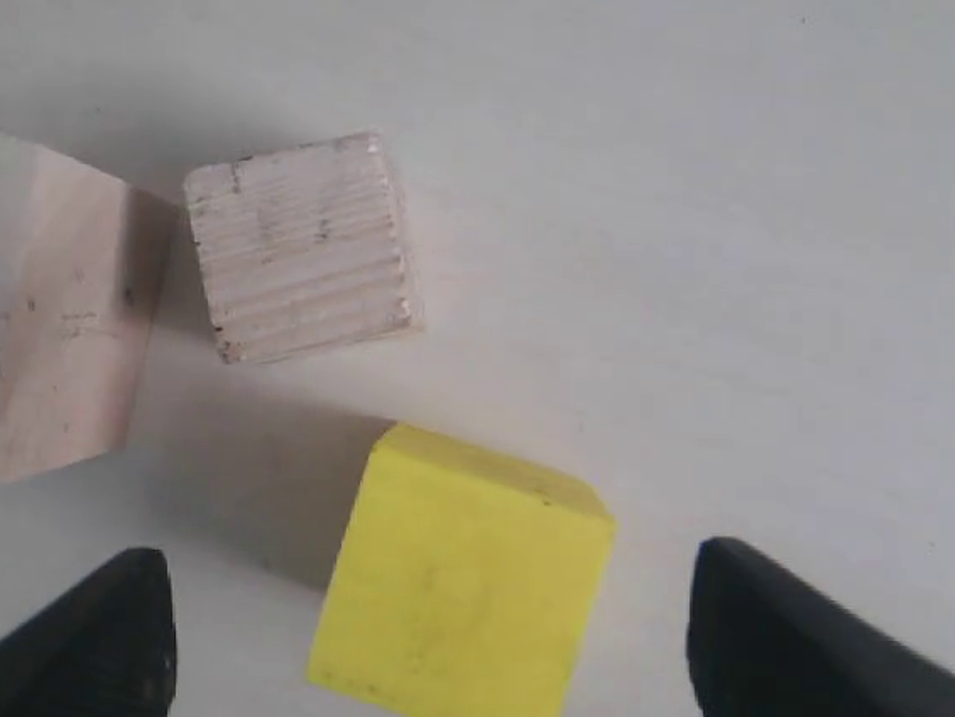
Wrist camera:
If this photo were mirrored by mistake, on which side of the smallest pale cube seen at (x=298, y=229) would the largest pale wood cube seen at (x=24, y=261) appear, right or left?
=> right
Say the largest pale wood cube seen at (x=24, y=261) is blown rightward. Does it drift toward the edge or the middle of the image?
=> the middle
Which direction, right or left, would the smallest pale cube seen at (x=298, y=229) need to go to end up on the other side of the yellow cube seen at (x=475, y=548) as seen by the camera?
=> right
